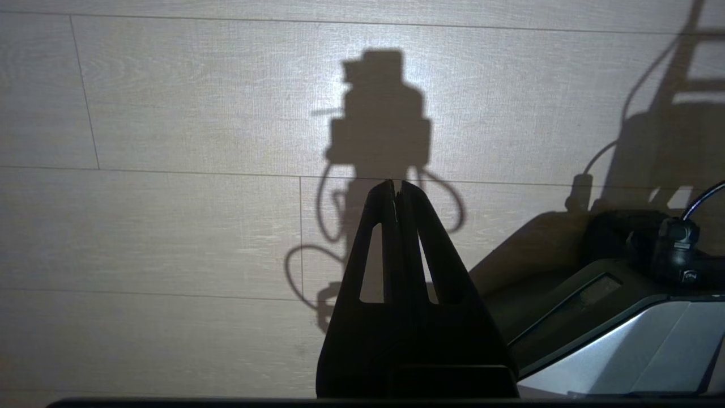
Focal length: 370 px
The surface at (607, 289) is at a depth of 33 cm.
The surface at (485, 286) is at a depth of 56 cm.
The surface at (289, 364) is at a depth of 61 cm.
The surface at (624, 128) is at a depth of 49 cm.
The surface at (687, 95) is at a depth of 48 cm.
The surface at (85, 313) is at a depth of 59 cm.
